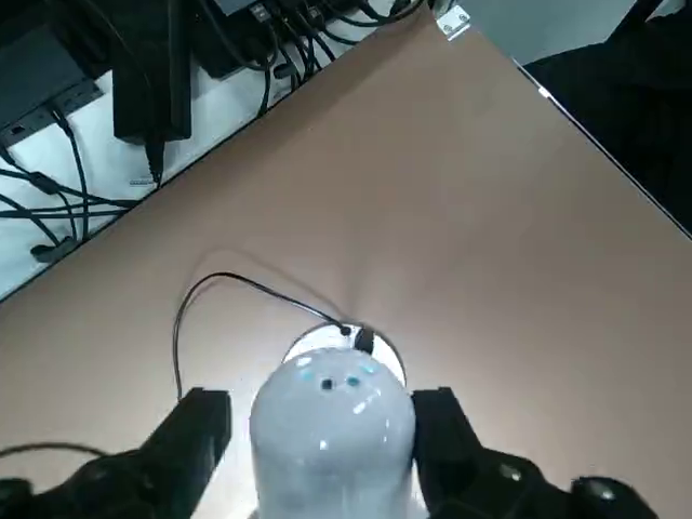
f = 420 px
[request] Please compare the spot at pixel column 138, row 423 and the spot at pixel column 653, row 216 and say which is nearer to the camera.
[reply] the spot at pixel column 138, row 423
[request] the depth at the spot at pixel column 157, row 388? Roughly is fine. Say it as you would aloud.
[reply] forty-five centimetres
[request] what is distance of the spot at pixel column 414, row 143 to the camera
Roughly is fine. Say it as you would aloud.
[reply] fifty-four centimetres
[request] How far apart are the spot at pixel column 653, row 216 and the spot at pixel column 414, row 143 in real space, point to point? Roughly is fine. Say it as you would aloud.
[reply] thirty-three centimetres
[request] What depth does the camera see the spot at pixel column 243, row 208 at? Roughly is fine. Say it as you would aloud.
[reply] fifty centimetres
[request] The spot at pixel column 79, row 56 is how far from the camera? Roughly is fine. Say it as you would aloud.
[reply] fifty-one centimetres
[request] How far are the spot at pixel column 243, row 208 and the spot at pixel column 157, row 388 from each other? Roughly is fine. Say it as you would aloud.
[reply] twenty-two centimetres
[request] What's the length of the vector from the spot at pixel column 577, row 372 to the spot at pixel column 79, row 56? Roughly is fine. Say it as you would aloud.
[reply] seventy-two centimetres
